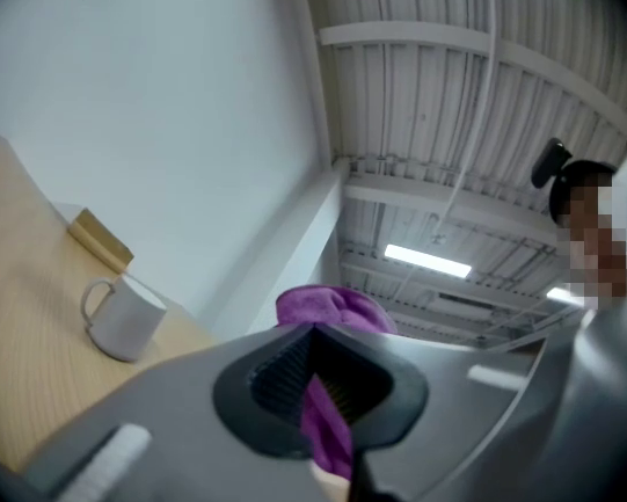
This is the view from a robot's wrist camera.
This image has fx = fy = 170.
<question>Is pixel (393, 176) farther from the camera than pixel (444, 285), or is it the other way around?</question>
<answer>Pixel (444, 285)</answer>
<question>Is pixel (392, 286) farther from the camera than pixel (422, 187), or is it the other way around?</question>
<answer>Pixel (392, 286)</answer>
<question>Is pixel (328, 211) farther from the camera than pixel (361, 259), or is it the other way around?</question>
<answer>Pixel (361, 259)</answer>
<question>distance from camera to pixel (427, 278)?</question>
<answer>About 3.0 m</answer>
